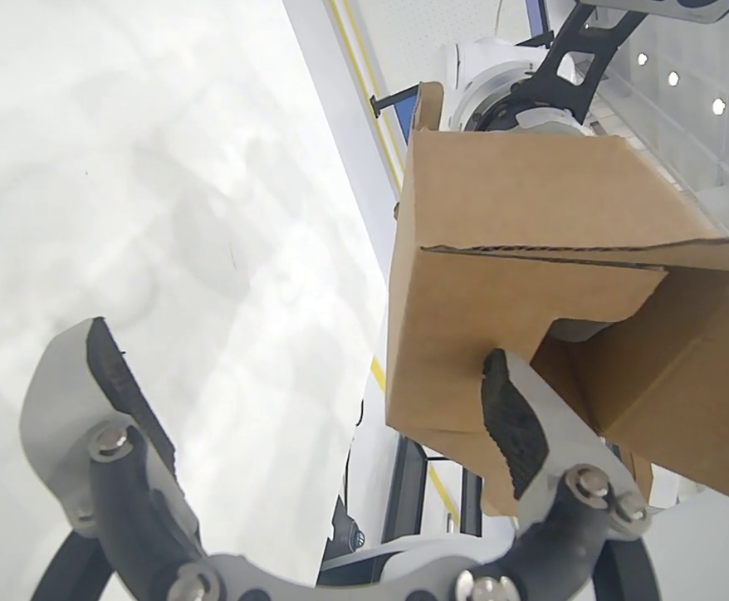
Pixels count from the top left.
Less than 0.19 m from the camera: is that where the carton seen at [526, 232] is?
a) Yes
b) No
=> a)
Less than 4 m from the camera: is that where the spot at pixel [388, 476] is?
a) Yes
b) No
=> a)
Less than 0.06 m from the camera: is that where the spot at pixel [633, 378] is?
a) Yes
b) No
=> b)
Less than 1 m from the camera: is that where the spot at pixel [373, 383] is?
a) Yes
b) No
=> b)
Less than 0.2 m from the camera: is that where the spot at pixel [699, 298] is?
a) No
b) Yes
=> b)
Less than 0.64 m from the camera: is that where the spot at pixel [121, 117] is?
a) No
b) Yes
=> b)
